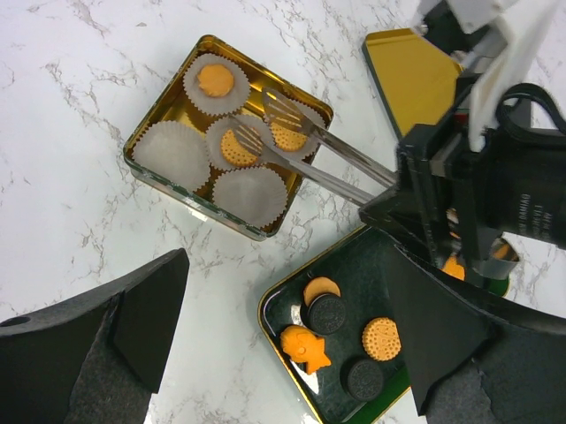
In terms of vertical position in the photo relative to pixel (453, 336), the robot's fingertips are further up.
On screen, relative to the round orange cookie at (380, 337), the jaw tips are higher.
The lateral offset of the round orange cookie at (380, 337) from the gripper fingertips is 108 millimetres to the right.
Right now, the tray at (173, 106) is 303 millimetres from the gripper tips.
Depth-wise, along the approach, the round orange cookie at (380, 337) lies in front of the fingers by 62 millimetres.
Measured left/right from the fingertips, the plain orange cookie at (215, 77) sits 81 millimetres to the left.
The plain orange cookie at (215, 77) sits 395 millimetres from the camera.
